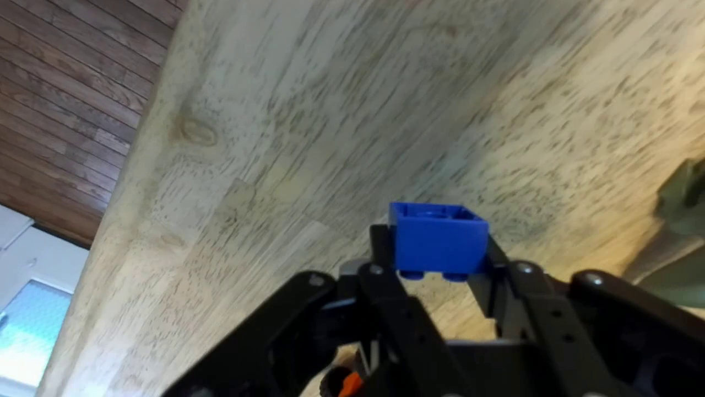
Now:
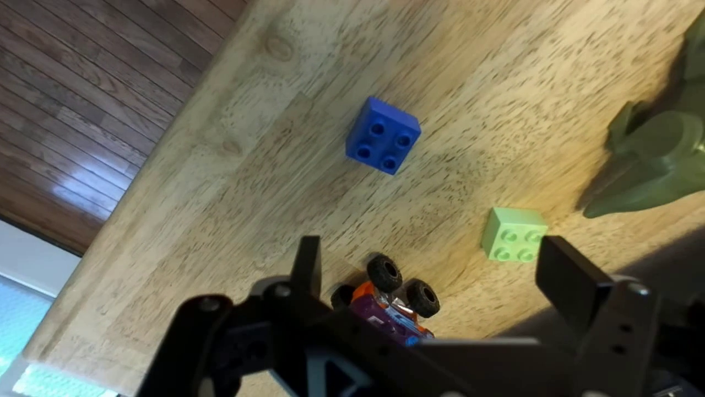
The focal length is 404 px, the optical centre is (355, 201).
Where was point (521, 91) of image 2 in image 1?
[527, 157]
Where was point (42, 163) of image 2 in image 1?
[86, 183]
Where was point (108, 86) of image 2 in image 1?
[137, 105]
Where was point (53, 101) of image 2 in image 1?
[89, 124]
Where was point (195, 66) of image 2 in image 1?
hidden
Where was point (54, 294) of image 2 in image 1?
hidden
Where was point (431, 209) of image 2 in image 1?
[426, 292]
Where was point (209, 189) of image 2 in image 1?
[159, 282]
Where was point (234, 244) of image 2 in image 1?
[202, 333]
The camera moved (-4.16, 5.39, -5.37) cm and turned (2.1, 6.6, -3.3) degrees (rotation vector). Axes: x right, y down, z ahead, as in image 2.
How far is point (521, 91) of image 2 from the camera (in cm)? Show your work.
Same point in image 1: (527, 157)
Lens distortion: small
Without the rotation = (527, 157) rotated by (-2.1, -6.6, 3.3) degrees = (476, 182)
Shift in y = 182 - 91 = 91 px
Pixels from centre = 182 - 201 = -19 px
Depth = (focal length · move down - pixels from centre · move ahead) / shift = (404 · 5.39 - (-19) · (-5.37)) / 91 = (2177.56 - 102.03) / 91 = 2075.53 / 91 = 22.8 cm
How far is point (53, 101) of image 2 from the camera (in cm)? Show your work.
Same point in image 1: (89, 124)
Lens distortion: small
Without the rotation = (89, 124) rotated by (-2.1, -6.6, 3.3) degrees = (24, 115)
Shift in x = 24 - 53 = -29 px
Pixels from centre = 24 - 355 = -331 px
Depth = (focal length · move right - pixels from centre · move ahead) / shift = (404 · (-4.16) - (-331) · (-5.37)) / (-29) = (-1680.64 - 1777.47) / (-29) = -3458.11 / (-29) = 119.2 cm
